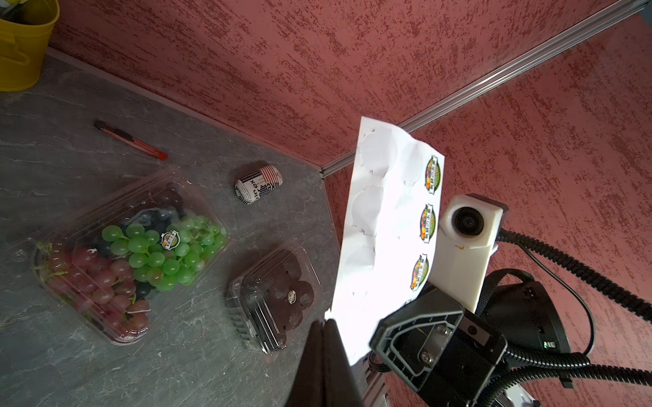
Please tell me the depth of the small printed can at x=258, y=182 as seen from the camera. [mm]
553
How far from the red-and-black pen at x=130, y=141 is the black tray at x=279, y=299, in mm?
357
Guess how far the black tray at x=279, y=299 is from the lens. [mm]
421
